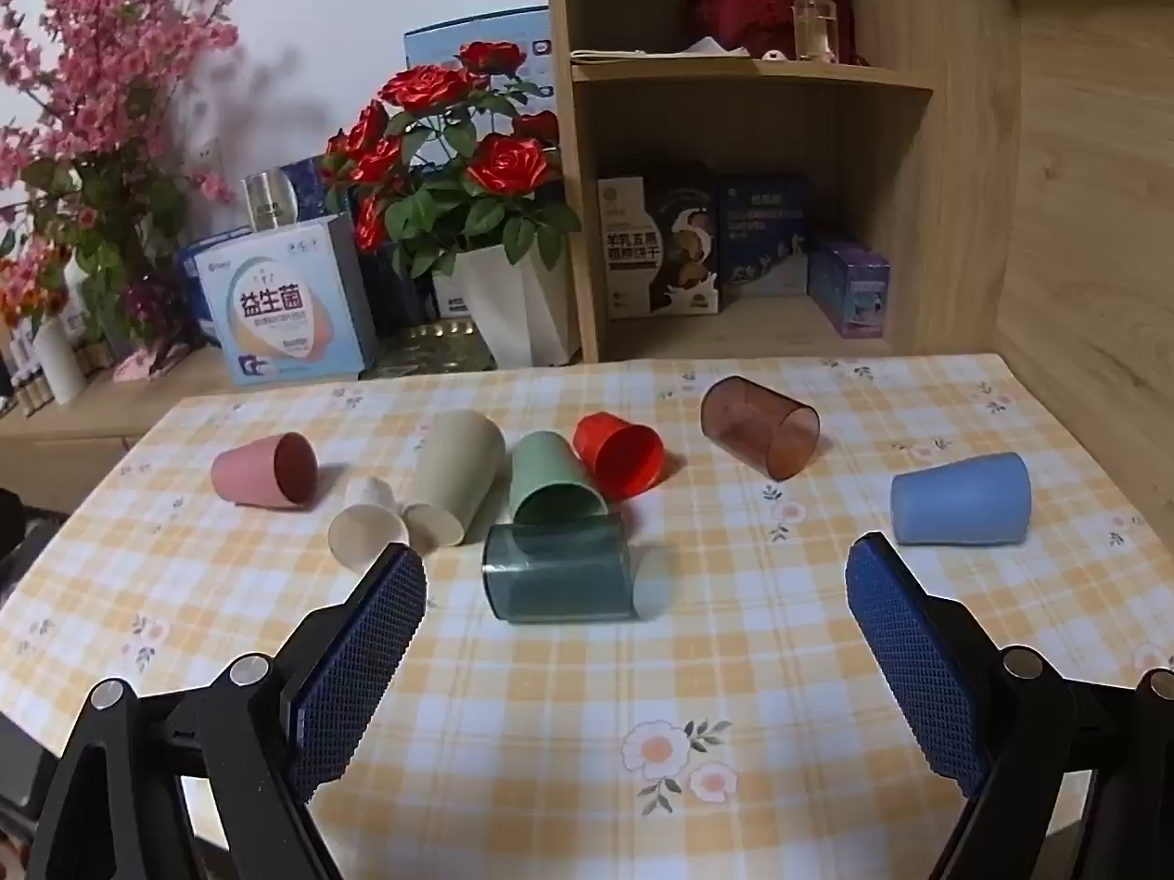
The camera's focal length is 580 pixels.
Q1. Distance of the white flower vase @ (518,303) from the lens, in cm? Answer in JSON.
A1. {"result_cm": 67.3}

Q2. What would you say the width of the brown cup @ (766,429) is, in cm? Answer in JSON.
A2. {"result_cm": 6.7}

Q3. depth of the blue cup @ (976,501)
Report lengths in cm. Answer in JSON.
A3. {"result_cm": 36.3}

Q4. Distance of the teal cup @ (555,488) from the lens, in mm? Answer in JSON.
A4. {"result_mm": 429}

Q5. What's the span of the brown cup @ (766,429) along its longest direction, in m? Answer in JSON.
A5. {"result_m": 0.110}

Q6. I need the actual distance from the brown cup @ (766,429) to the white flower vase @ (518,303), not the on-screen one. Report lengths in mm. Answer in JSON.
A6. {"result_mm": 352}

